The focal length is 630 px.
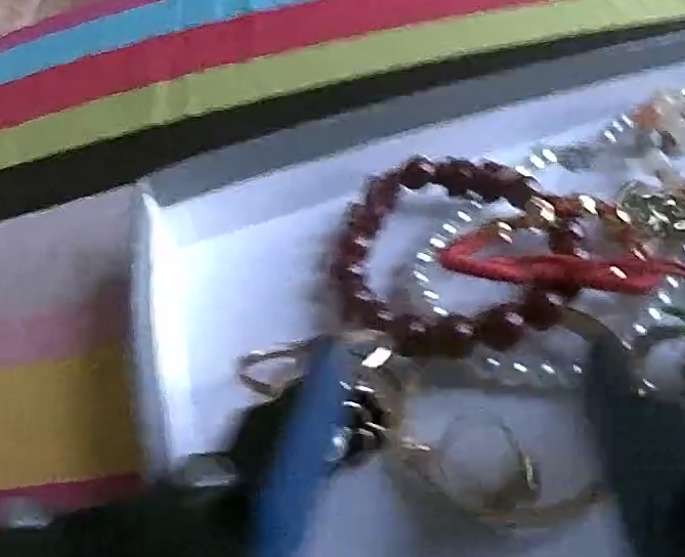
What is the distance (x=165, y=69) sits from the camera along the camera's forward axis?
326mm

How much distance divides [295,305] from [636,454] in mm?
124

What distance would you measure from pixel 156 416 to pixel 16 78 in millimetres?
325

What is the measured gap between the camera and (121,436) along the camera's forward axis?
172mm

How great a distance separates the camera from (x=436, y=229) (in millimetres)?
199

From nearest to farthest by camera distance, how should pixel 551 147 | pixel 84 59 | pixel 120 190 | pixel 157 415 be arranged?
pixel 157 415 < pixel 551 147 < pixel 120 190 < pixel 84 59

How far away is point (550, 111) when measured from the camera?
220 mm

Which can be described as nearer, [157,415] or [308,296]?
[157,415]

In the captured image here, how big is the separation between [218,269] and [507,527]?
12.1 centimetres

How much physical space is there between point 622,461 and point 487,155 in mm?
159

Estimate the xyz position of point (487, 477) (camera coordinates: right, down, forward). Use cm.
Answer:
(3.3, 4.8, 14.3)

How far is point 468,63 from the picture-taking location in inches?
11.05

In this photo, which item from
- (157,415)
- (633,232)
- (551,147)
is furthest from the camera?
(551,147)

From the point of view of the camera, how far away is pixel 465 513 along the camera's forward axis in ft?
0.45

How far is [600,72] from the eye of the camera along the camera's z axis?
21.6cm

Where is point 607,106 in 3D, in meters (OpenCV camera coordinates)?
(0.102, -0.066, 0.224)

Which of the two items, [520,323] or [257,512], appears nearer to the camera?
[257,512]

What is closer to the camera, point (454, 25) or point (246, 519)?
point (246, 519)

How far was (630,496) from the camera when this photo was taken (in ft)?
0.25

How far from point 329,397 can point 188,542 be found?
41 millimetres

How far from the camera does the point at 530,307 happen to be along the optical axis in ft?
0.50

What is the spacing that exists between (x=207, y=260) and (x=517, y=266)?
103 millimetres

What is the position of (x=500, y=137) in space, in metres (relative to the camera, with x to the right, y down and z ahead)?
(0.057, -0.051, 0.220)
